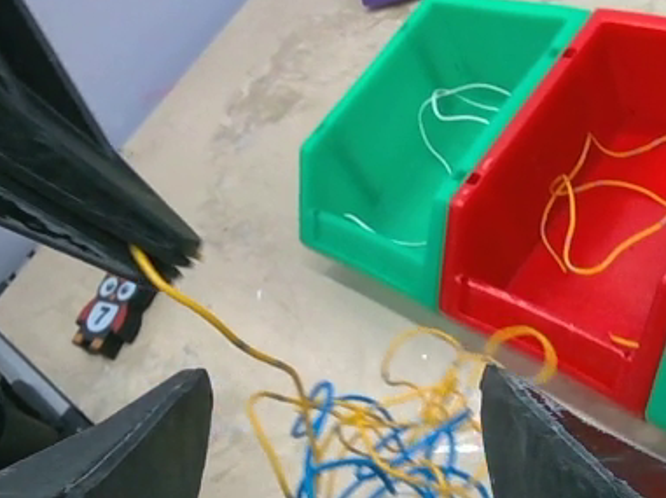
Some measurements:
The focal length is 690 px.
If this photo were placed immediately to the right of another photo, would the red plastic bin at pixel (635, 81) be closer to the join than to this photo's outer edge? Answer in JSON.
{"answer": "no"}
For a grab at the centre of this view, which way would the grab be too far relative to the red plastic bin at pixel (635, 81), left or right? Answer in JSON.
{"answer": "left"}
